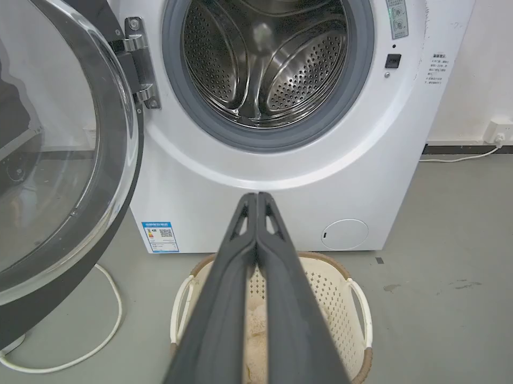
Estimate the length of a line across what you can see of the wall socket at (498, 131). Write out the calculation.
True size ≈ 11.1 cm
Edge pixels: (493, 143), (505, 118)
Size in the image = √((505 − 493)² + (143 − 118)²) = 28 px
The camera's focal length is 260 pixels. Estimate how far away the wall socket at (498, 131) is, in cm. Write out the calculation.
Depth = focal length × true size ÷ size in the image = 260 × 11.1 ÷ 28 = 103.1 cm
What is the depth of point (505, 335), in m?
0.52
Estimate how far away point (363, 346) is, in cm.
37.5
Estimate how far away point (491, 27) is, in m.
0.83
